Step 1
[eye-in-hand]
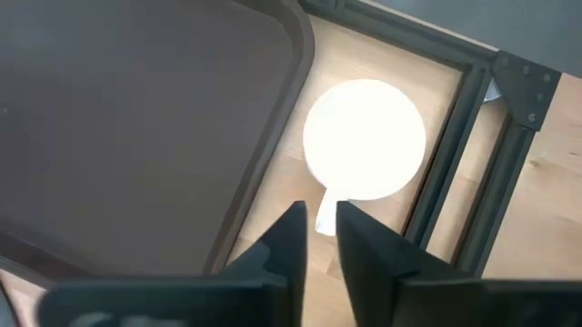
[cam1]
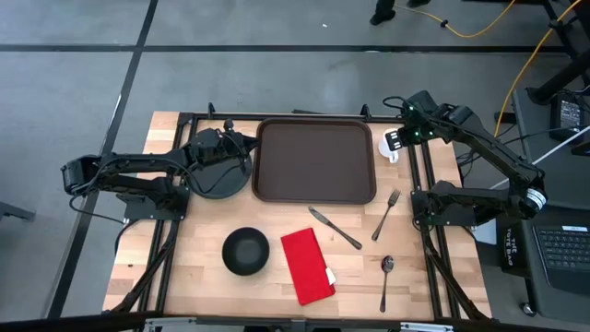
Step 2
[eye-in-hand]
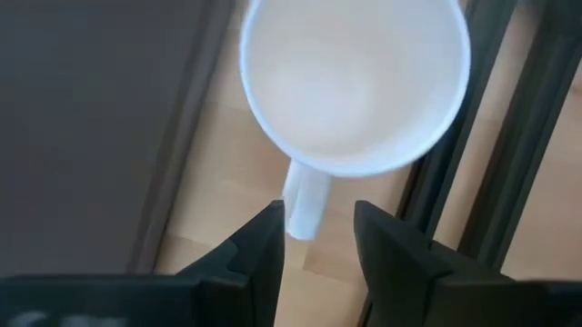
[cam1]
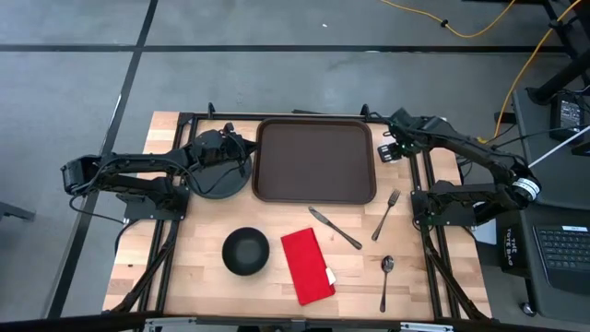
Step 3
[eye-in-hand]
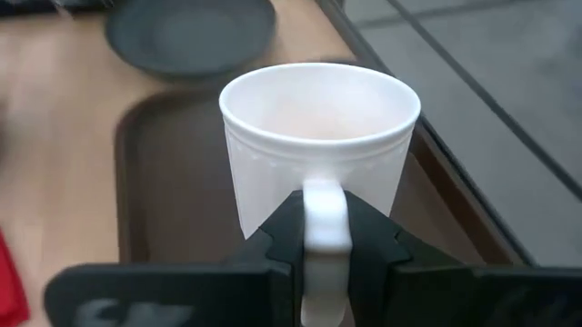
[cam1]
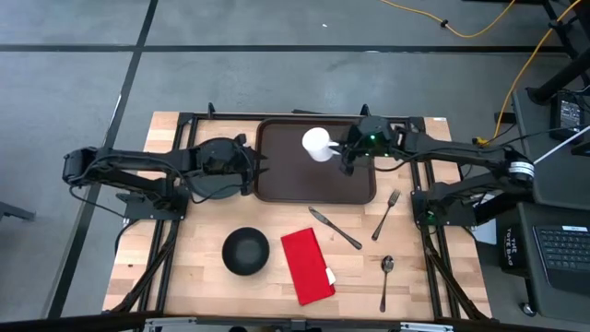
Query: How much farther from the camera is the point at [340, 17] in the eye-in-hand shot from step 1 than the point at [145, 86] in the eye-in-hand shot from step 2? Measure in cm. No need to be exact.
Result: 12
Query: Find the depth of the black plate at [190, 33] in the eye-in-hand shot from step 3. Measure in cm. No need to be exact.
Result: 48
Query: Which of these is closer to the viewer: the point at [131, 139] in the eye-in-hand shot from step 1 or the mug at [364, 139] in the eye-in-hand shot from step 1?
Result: mug at [364, 139] in the eye-in-hand shot from step 1
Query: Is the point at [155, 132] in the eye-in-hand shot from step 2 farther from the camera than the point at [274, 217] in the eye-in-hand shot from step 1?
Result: no
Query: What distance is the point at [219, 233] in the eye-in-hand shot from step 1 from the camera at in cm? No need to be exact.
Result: 28
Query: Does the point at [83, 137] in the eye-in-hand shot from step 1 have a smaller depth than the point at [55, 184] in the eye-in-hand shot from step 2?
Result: no
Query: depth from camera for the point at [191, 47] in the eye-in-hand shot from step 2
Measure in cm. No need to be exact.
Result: 17
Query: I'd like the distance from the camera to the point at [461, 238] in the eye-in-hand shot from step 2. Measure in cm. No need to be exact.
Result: 21
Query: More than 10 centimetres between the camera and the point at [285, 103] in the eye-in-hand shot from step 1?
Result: yes
